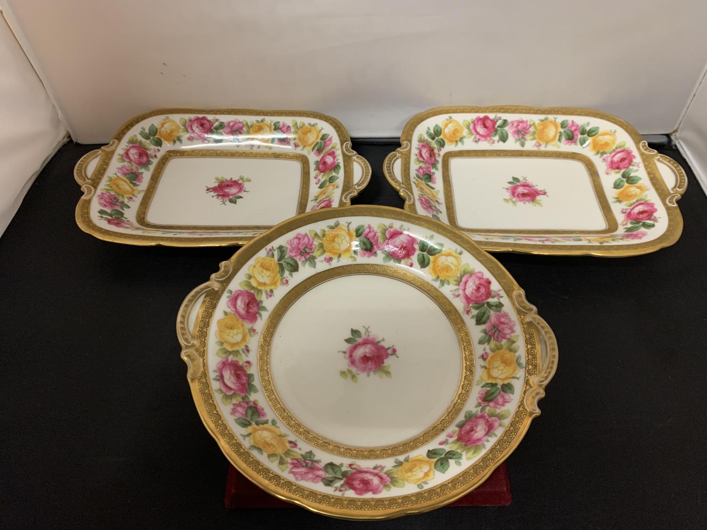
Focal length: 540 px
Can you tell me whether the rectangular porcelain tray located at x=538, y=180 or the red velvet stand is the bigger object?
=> The rectangular porcelain tray
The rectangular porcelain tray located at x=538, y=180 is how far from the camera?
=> 21 inches
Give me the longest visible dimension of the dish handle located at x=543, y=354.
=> 3 inches
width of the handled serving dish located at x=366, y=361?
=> 10 inches
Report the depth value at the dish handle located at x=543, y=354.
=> 14 inches
